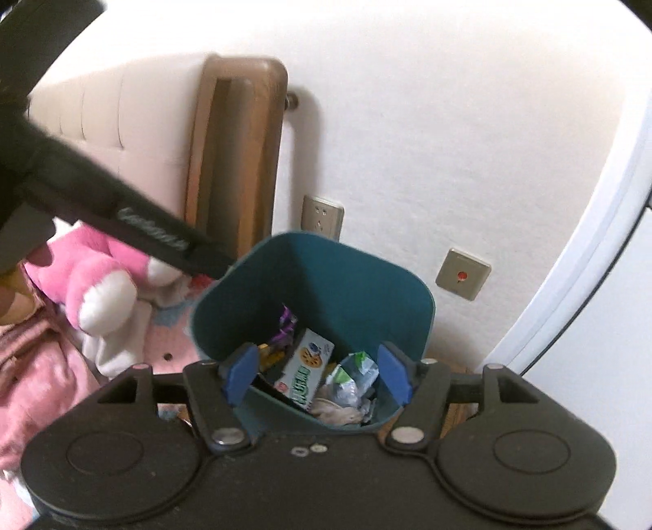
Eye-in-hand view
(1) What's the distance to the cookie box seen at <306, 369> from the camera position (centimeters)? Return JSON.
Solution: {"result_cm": 41.5}
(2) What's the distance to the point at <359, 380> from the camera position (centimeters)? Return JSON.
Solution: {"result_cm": 44.0}
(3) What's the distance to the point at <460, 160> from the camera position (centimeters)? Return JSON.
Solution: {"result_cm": 40.0}
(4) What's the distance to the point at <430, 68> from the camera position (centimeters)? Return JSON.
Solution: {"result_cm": 33.4}
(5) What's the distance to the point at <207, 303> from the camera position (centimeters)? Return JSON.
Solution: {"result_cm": 28.9}
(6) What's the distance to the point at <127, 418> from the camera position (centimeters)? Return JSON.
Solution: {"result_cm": 5.4}
